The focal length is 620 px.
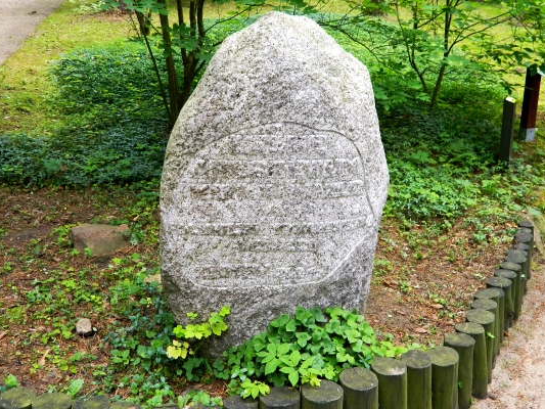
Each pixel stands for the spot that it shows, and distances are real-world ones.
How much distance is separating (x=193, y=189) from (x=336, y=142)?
0.80 meters

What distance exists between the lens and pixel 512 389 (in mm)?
3874

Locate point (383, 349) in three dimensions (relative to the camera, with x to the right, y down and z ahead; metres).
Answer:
(0.62, 0.80, 3.44)

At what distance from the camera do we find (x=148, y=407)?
3075mm

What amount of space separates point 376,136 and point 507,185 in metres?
3.25

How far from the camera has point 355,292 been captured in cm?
361

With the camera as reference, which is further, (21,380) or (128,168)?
(128,168)

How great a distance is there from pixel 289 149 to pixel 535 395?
7.17 feet

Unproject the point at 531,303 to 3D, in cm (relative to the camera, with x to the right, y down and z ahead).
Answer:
(206, 79, 490)

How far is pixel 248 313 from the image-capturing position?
11.2 ft

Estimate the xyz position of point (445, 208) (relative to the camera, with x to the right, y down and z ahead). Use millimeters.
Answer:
(1589, 33, 5682)

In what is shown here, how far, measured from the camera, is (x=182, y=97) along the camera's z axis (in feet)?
23.1

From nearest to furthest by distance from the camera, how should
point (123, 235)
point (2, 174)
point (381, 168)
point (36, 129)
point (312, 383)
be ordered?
point (312, 383) < point (381, 168) < point (123, 235) < point (2, 174) < point (36, 129)

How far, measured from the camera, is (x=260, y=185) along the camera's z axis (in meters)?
3.29

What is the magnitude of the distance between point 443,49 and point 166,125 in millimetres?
3383

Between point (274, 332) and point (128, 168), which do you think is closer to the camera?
point (274, 332)

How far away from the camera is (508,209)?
570 centimetres

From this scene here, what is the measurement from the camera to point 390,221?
5.60 metres

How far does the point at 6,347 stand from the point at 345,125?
2.39m

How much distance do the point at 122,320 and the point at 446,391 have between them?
6.65 ft

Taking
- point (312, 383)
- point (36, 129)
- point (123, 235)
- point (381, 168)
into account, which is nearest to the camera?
point (312, 383)

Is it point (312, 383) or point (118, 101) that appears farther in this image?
point (118, 101)

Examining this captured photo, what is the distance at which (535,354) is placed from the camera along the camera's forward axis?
166 inches
